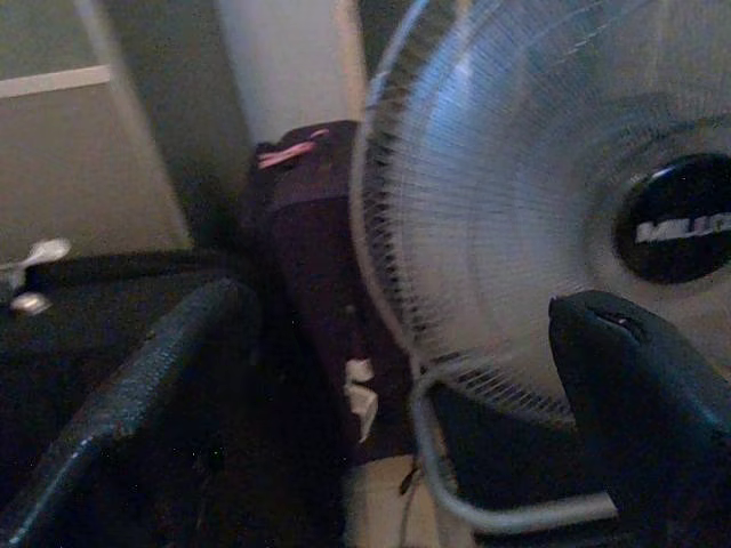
Nearer to camera: the surface at <460, 242>, or the surface at <613, 304>?
Answer:
the surface at <613, 304>
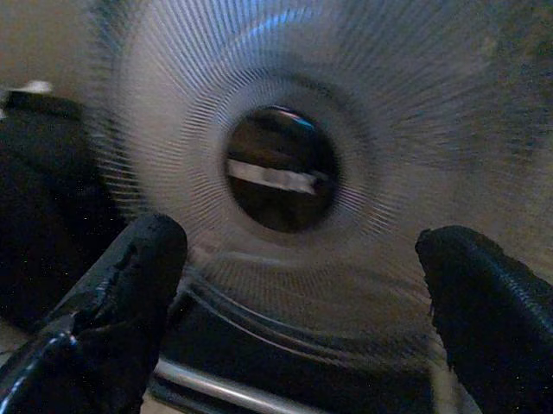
Nearer to camera: the surface at <199, 43>, or the surface at <168, 254>?
Answer:
the surface at <168, 254>
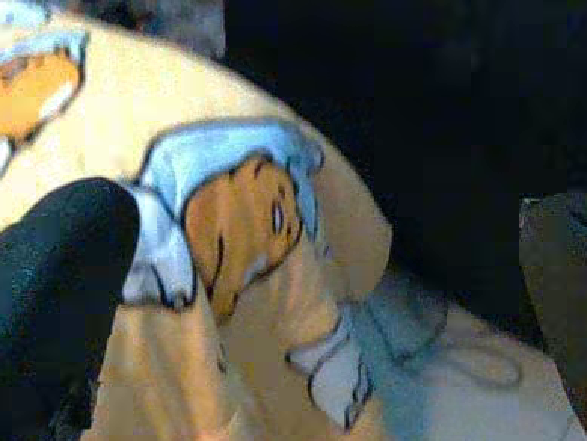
Nearer to camera: the surface at <299, 183>, or the surface at <414, 372>?
Answer:
the surface at <299, 183>
